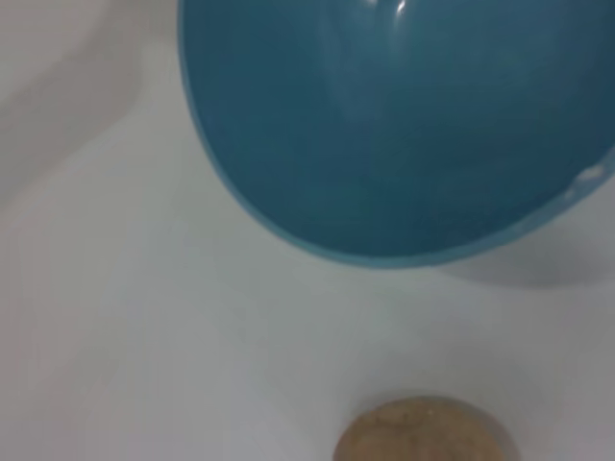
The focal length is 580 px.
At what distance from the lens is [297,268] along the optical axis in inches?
9.96

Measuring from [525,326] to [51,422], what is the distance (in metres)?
0.20

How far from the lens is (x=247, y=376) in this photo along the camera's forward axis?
0.24 metres

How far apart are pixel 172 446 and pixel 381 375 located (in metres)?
0.09

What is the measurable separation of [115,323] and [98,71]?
0.484 ft

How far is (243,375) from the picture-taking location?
243mm

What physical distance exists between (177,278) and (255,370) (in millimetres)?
59

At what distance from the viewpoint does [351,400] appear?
0.23 meters

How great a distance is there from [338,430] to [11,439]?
150 mm

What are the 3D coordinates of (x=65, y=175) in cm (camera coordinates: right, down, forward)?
(-13.0, -3.0, 30.7)

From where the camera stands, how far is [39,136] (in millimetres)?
322

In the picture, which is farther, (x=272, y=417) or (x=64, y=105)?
(x=64, y=105)

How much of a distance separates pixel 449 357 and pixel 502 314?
0.086 ft

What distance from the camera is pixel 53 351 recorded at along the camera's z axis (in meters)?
0.27

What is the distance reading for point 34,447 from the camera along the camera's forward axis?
0.843 ft

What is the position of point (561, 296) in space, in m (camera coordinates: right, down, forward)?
(0.093, 0.024, 0.220)

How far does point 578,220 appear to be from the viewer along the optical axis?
0.750 ft

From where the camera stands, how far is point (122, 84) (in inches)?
12.58

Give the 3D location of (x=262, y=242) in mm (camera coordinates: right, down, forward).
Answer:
(-23, 5, 262)

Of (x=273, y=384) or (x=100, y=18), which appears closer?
(x=273, y=384)
